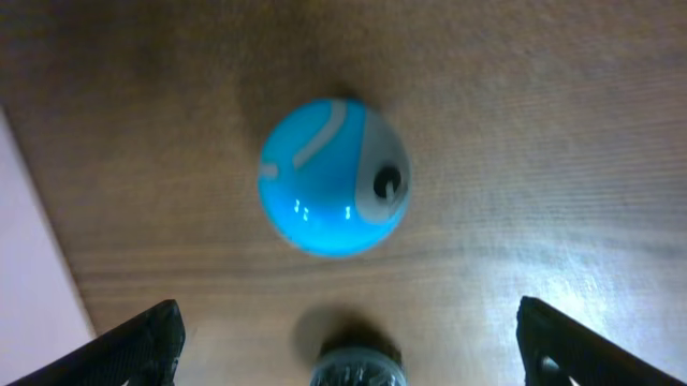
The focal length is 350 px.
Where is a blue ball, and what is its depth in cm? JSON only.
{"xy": [335, 164], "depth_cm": 11.4}
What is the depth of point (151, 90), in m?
0.174
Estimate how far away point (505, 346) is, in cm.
18.5
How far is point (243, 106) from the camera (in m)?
0.170
